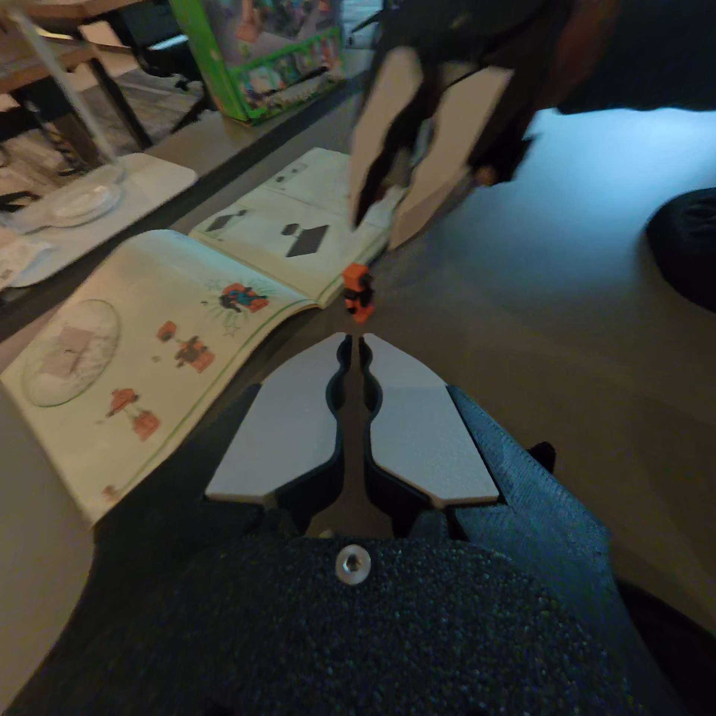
Euclidean the green lego box seen at (x=279, y=58)–the spot at (x=297, y=104) - 53 mm
deeper object, the spot at (x=297, y=104) vs the grey desk seen at (x=542, y=348) - the spot at (x=297, y=104)
deeper of the spot at (x=709, y=561) and the dark sleeve seen at (x=619, y=50) - the dark sleeve seen at (x=619, y=50)
the dark sleeve seen at (x=619, y=50) ↔ the grey desk seen at (x=542, y=348) distance - 190 mm
camera range to the green lego box seen at (x=279, y=58) - 409 mm
distance camera to the spot at (x=621, y=216) - 250 mm
